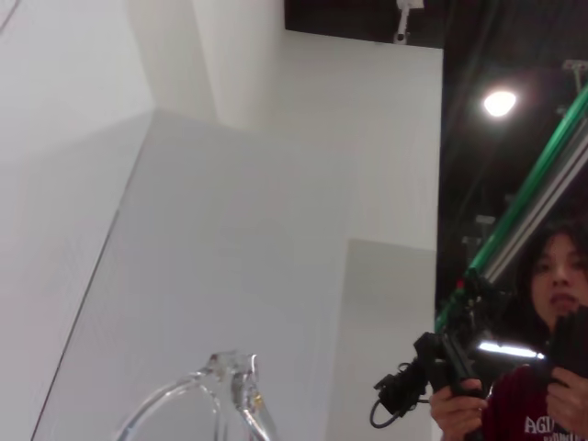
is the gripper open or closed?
i can't tell, since the clear part at the bottom edge doesn't show enough of it.

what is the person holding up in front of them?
black handheld devices

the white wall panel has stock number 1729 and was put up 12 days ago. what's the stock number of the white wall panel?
1729

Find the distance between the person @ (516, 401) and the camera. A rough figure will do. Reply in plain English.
Roughly 3 feet.

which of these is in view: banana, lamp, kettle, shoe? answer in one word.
lamp

